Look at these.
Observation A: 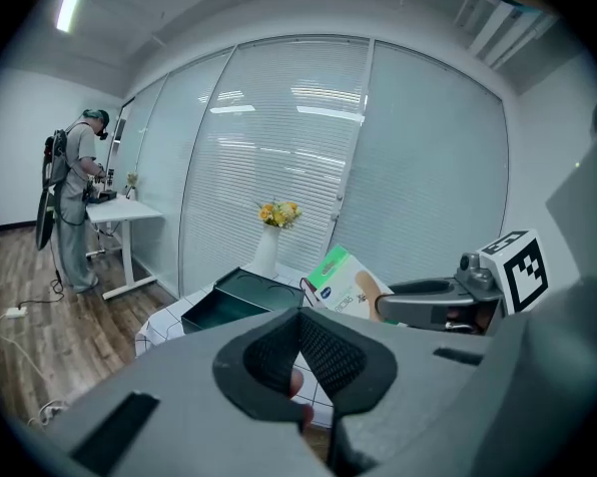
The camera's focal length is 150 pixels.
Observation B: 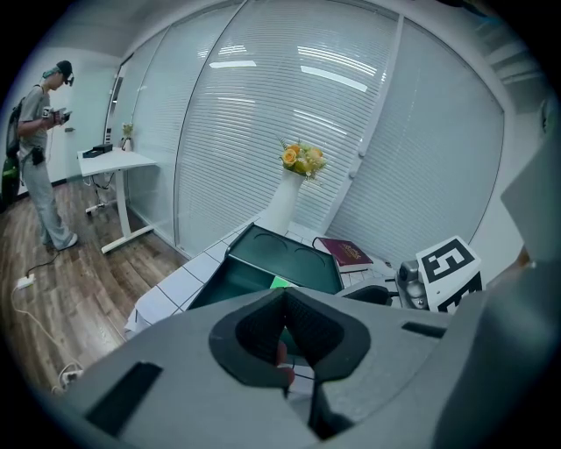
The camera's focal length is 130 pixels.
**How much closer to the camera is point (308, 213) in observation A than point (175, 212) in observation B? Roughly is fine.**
147 millimeters

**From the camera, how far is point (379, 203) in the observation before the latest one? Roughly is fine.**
703 millimeters

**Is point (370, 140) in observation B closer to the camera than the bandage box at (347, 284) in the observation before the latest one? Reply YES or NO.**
NO

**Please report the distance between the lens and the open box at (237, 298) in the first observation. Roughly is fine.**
366 millimeters

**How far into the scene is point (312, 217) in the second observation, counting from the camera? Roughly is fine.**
685 millimeters

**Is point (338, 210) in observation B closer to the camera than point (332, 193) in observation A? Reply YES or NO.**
YES

